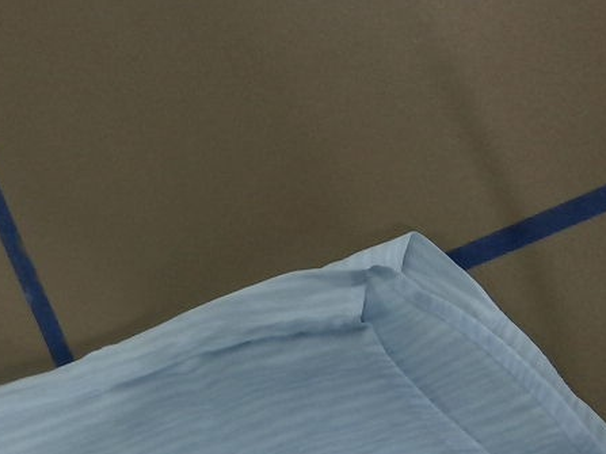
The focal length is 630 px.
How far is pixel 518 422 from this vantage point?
10.02 inches

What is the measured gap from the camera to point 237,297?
26.7cm

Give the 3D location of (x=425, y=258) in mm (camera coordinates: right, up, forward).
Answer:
(49, -12, 254)

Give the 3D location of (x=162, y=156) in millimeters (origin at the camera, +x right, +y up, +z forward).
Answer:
(-62, 31, 273)

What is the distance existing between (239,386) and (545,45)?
0.610ft

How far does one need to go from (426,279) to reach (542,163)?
0.064 metres

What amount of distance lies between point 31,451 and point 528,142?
25.3cm

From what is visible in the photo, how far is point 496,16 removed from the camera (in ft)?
0.800

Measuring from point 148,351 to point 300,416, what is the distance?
0.234ft

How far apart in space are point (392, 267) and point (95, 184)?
0.446ft

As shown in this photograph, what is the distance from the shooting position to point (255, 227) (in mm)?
267

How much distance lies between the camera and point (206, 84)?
0.883ft

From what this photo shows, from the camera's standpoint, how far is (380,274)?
0.257 meters

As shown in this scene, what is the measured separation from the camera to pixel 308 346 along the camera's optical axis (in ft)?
0.864

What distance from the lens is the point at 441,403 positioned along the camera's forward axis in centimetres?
25.9

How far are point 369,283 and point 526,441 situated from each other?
8.7cm

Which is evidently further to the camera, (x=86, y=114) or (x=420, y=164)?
(x=86, y=114)

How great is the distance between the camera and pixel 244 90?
0.873ft

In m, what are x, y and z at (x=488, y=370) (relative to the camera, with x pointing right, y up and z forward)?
(0.074, -0.057, 0.255)
